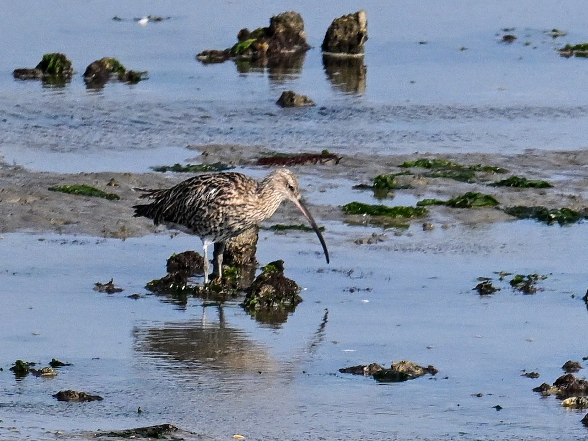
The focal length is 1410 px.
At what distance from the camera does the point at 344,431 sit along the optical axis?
6921 mm

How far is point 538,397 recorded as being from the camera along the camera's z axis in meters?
7.53

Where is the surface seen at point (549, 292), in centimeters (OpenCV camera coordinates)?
(176, 50, 978)

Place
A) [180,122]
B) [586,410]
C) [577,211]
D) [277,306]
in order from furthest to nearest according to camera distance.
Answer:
[180,122]
[577,211]
[277,306]
[586,410]

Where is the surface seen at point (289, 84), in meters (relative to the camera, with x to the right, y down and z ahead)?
(-0.06, -1.82, 18.83)

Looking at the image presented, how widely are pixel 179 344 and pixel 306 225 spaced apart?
325 centimetres

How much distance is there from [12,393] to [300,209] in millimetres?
3711

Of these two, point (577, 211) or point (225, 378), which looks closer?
point (225, 378)

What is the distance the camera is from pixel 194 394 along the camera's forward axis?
24.6 ft

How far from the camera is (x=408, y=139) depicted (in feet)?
51.2

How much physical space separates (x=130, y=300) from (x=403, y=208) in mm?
3263

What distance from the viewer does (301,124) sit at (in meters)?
16.2

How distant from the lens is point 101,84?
1849 centimetres

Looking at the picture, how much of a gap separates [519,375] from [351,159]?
21.8 feet

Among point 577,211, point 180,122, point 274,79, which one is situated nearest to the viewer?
point 577,211

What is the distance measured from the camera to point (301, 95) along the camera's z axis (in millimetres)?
17205

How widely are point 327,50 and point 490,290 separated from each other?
1206 centimetres

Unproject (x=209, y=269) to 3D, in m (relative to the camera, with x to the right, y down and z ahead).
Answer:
(-0.61, 0.36, 10.23)

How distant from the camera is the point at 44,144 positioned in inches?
593

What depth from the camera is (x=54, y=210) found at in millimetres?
11785

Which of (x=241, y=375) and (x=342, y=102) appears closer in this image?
(x=241, y=375)

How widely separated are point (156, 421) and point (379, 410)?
115 centimetres

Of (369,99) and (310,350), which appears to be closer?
(310,350)
